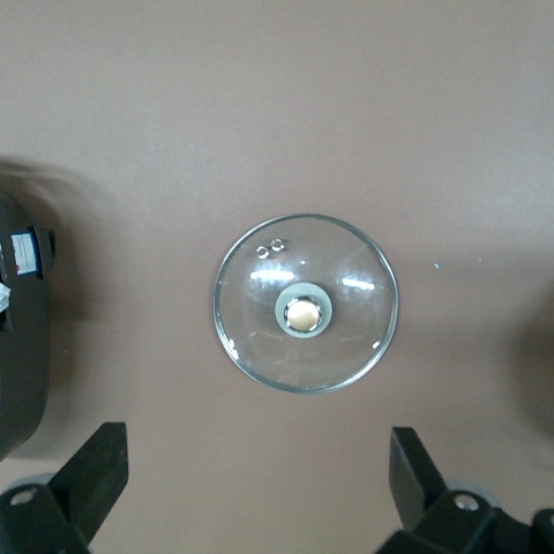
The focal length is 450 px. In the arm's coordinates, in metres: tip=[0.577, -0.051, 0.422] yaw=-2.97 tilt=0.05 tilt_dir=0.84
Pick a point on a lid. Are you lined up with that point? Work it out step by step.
Lid: at (305, 289)
Going straight down, the gripper lands at: (291, 295)
Error right in the picture ≈ 0.016 m
Error up in the picture ≈ 0.007 m
Picture right, in the arm's axes = (cos(yaw), sin(yaw)) = (cos(-2.97), sin(-2.97)) = (-0.985, -0.171)
Picture up, in the arm's axes = (-sin(yaw), cos(yaw)) = (0.171, -0.985)
Move = error right × picture right + error up × picture up = 0.016 × (-0.985, -0.171) + 0.007 × (0.171, -0.985) = (-0.015, -0.010) m
New position = tip + move = (0.577, -0.051) + (-0.015, -0.010) = (0.562, -0.061) m
Distance to move = √((-0.015)² + (-0.010)²) = 0.018 m
Lined up (within 0.02 m)? 0.018 < 0.02, so yes
